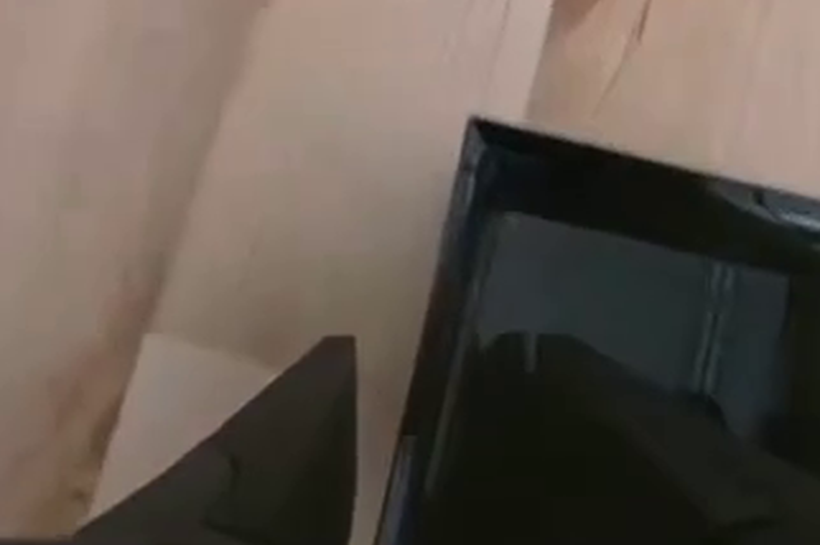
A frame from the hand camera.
Does the square plate at x=663, y=362 lie left or right of the jaws?
Answer: Right.
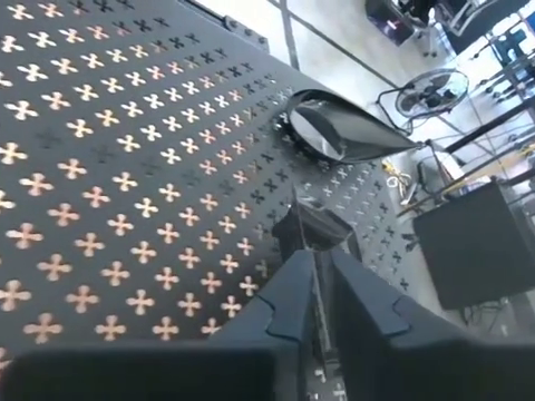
Does the teardrop plate at x=338, y=135 lie left or right of the jaws?
Answer: Right.
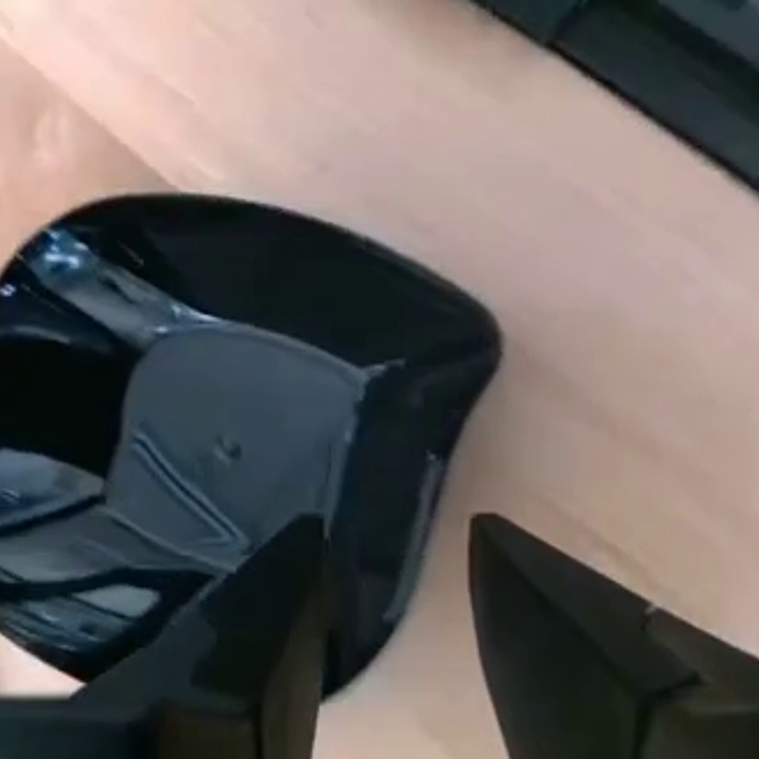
Does the rounded wavy-rim black dish at x=204, y=452 lie left or right of the jaws?
Answer: Left.
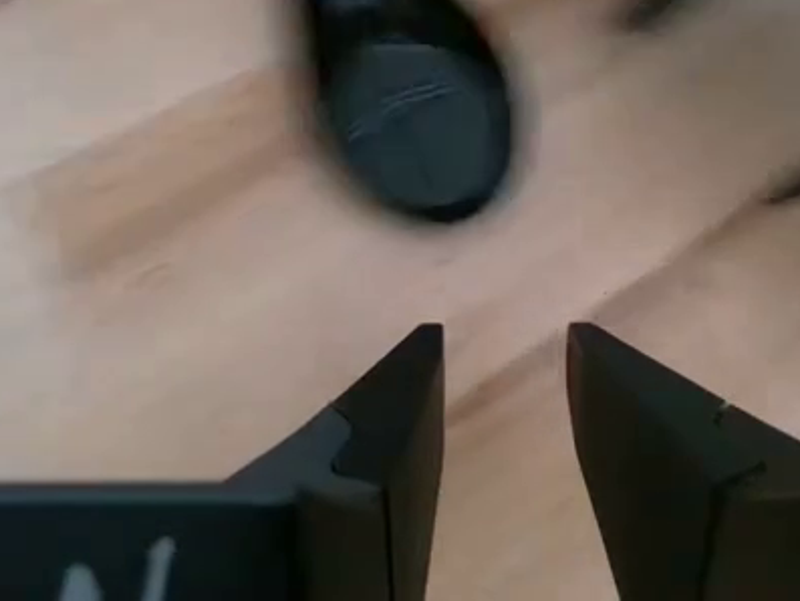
Does the teardrop plate at x=395, y=97 lie left or right of the jaws?
Answer: Left.
